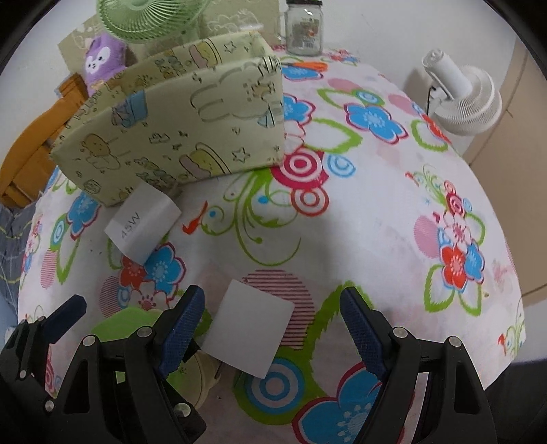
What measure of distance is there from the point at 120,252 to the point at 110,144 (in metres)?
0.096

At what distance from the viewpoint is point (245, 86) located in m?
0.102

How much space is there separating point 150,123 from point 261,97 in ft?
0.241

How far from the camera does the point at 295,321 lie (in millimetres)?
124

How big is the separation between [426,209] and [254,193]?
15.3 cm

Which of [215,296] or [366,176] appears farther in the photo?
[366,176]

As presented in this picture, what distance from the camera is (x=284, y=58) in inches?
12.36

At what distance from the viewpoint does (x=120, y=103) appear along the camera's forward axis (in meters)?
0.086

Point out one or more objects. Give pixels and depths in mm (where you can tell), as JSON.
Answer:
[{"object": "glass jar", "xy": [304, 27]}, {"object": "white square box", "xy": [249, 328], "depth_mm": 104}, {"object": "white fan", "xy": [461, 99]}]

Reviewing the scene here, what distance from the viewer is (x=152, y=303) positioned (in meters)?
0.133

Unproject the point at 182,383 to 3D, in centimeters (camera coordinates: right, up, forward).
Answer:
(-5.6, -9.4, 9.9)

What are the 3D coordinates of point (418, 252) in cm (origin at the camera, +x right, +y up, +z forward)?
(11.5, -1.5, 13.5)

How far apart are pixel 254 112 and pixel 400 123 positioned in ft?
0.668

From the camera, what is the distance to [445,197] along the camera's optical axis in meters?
0.155

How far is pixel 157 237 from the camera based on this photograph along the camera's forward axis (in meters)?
0.146

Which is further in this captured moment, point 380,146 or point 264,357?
point 380,146

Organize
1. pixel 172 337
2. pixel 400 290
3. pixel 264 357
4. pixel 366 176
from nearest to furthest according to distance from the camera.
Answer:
1. pixel 172 337
2. pixel 264 357
3. pixel 400 290
4. pixel 366 176

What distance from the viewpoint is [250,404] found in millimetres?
101
